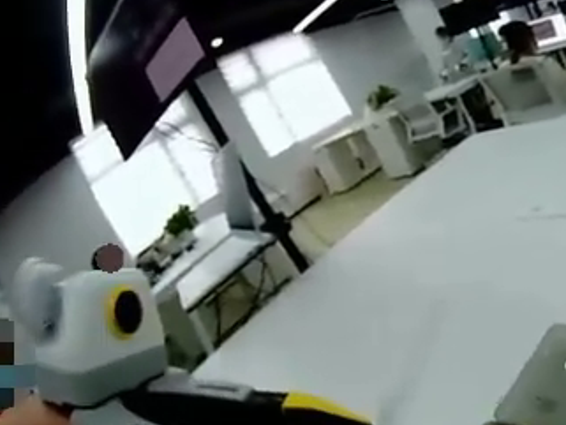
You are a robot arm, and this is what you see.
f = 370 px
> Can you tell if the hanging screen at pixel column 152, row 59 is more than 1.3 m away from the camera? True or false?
false
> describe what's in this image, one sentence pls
A tilted, blurry view of a bright office with white desks, chairs, potted plants and a dark screen on a stand, with a white device with a yellow-ringed black circle and a black and yellow part in the foreground.
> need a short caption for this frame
Tilted view of a bright office
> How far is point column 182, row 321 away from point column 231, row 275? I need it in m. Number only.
1.81
